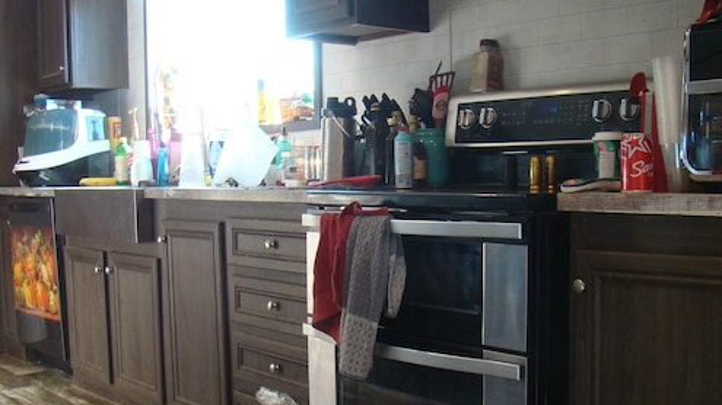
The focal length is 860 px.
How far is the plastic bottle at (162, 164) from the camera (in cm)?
397.9
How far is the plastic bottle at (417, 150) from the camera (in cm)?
262.7
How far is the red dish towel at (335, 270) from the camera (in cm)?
221.5
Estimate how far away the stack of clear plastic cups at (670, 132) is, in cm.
195.5
